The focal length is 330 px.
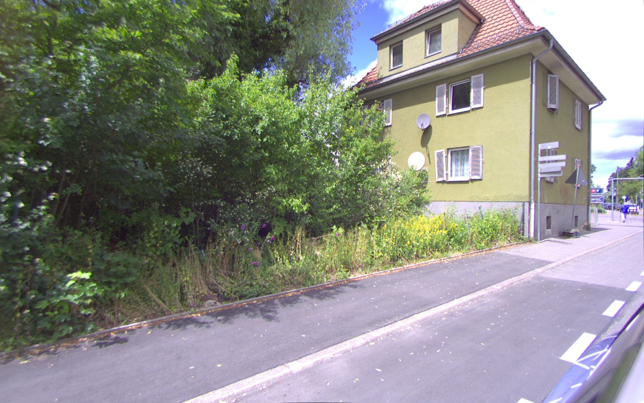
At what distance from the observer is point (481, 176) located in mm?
13039

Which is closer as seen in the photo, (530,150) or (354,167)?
(354,167)

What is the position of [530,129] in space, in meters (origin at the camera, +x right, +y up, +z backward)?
(7.56, 2.32, -11.82)

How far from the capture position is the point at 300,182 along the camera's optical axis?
7003 mm

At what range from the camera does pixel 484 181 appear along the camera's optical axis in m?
13.0

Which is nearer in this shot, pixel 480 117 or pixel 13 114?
pixel 13 114

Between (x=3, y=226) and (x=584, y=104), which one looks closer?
(x=3, y=226)

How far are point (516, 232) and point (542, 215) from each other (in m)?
2.03

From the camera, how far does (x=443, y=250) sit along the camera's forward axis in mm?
8490

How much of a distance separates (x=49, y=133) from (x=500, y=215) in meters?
12.2

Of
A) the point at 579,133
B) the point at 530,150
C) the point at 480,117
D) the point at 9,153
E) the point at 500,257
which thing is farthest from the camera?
the point at 579,133

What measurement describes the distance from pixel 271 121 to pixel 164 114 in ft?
6.11

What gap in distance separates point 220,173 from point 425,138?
1073 cm

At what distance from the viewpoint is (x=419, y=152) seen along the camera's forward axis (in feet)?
48.5

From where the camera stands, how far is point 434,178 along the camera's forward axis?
14.6m

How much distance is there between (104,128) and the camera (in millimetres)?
3756

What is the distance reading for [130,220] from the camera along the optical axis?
480 cm

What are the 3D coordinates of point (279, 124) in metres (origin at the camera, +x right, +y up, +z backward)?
(-0.72, 1.34, -6.29)

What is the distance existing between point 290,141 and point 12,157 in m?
4.24

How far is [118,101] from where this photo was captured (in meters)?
4.31

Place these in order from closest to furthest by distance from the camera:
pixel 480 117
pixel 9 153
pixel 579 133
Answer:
pixel 9 153 → pixel 480 117 → pixel 579 133

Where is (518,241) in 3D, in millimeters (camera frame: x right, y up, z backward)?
(6573, -1372, -10905)

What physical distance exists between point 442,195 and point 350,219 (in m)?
7.94
